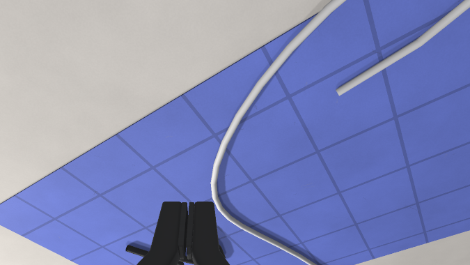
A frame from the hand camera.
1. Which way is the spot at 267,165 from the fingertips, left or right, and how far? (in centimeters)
Right by 4.6 centimeters.
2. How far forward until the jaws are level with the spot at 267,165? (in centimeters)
7.4 centimeters.
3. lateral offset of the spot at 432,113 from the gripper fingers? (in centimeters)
Right by 14.4 centimeters.
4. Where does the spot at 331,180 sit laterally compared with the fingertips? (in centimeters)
Right by 9.6 centimeters.
